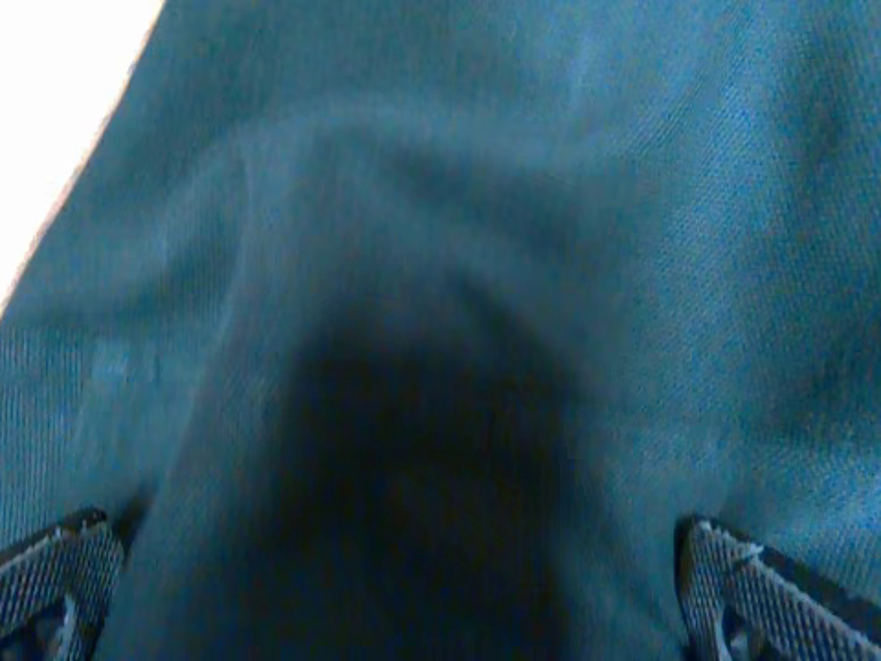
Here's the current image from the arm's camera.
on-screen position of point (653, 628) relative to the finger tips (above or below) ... below
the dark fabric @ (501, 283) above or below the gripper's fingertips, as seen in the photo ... above
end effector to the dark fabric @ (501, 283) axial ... 3 centimeters
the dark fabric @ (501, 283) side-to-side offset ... 2 centimeters right
